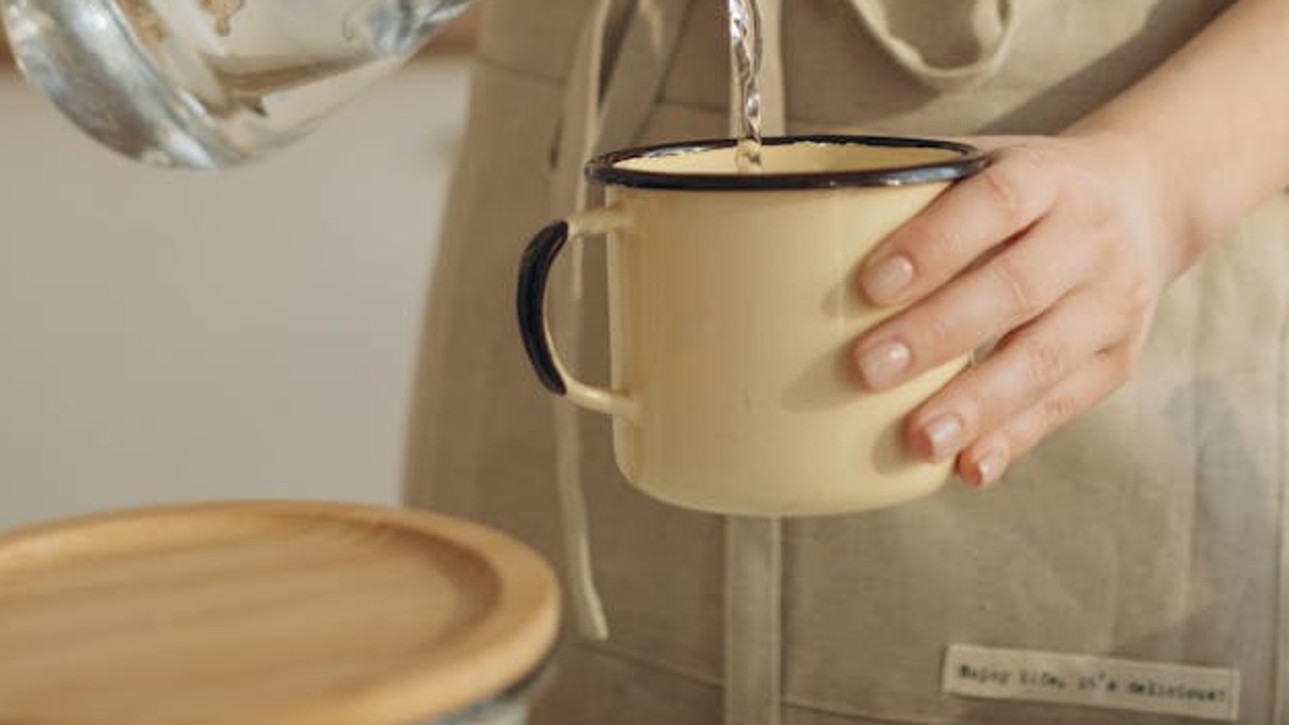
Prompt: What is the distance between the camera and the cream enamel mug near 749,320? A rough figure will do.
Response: 32 in

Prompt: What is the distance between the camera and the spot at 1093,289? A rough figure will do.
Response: 36 in

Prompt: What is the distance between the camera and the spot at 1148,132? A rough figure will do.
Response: 38 in

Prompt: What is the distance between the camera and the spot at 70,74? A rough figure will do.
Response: 34 in

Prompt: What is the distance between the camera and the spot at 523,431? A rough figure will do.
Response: 44 in

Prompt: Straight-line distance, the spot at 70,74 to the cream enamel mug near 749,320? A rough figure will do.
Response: 7 in

